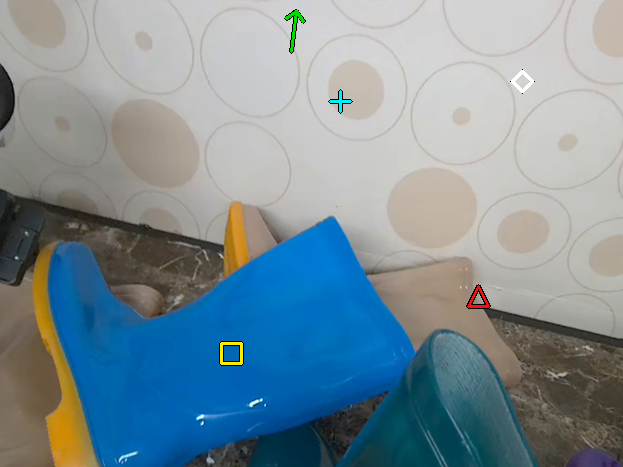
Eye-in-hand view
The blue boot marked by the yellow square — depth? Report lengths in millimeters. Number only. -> 384
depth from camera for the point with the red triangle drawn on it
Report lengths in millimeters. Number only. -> 606
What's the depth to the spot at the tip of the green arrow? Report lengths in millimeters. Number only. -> 466
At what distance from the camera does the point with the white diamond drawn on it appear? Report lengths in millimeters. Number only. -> 453
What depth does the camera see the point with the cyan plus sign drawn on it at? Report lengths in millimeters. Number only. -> 507
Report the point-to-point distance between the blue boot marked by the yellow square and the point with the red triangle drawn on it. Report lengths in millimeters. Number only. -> 364
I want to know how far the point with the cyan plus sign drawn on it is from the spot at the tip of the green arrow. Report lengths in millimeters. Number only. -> 91
